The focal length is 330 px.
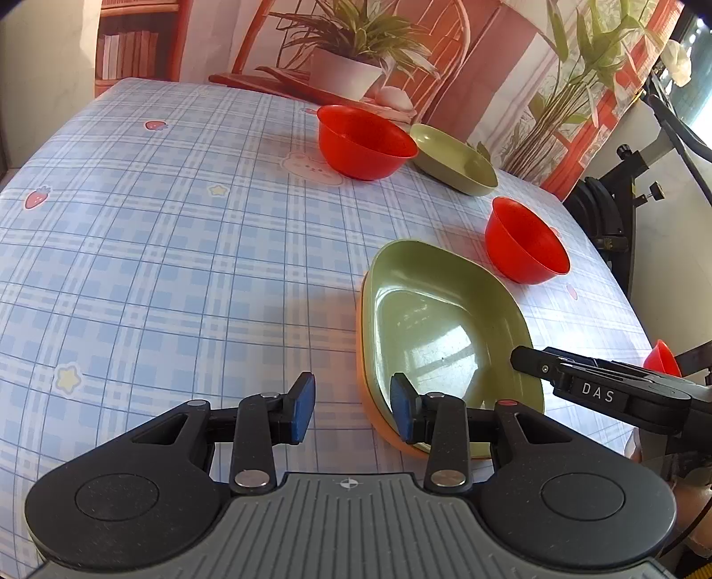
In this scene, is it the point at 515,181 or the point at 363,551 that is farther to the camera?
the point at 515,181

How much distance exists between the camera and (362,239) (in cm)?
28.8

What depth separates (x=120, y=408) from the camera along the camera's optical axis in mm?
139

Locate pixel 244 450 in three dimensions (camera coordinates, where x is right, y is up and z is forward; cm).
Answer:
(-2.4, -3.4, 6.8)

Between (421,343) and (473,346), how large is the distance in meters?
0.048

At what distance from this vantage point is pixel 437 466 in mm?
63

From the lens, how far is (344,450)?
175 millimetres

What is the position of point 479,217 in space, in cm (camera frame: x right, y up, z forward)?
(17.1, 10.9, 40.5)

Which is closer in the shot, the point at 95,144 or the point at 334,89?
the point at 95,144

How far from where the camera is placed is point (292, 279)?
235 mm

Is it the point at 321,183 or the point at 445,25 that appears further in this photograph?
the point at 445,25

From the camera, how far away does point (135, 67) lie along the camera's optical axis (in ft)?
1.428

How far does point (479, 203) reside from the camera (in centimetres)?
43.3

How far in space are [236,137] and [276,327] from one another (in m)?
0.243

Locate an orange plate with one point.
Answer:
(378,428)

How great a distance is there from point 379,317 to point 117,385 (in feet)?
0.536

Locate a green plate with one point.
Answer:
(445, 325)

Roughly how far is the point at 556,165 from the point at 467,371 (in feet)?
2.723

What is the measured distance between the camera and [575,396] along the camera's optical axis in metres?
0.158
